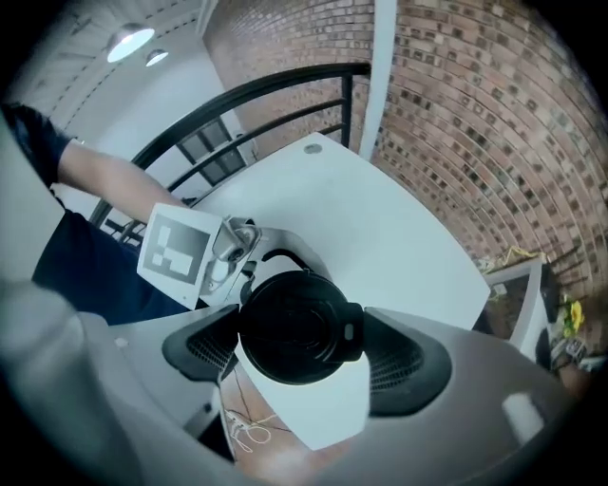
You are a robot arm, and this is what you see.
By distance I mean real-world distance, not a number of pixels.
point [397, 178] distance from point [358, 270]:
105.2 centimeters
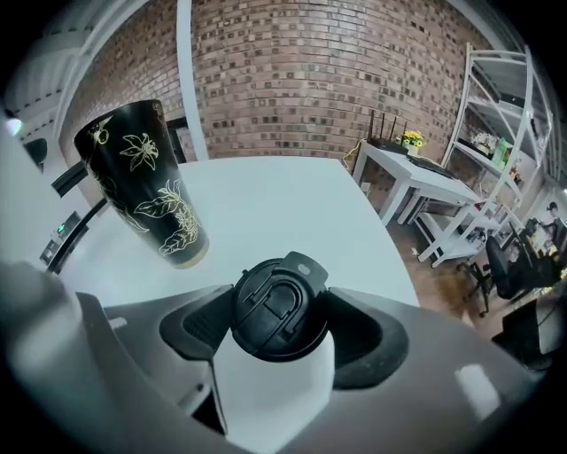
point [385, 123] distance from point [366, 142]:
25.9 centimeters
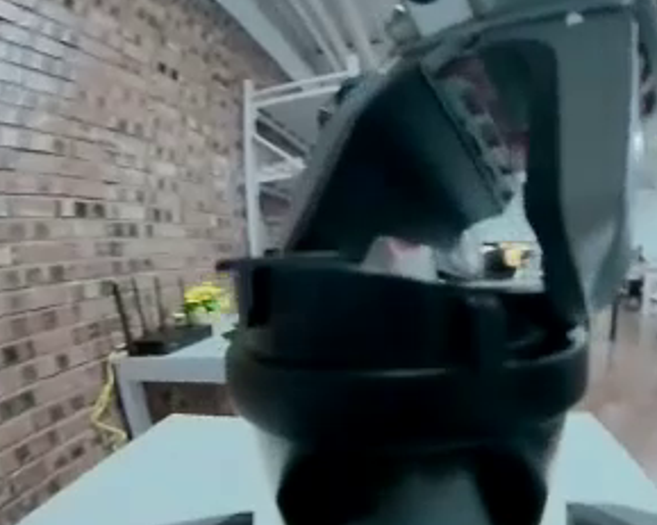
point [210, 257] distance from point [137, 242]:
42.0 centimeters
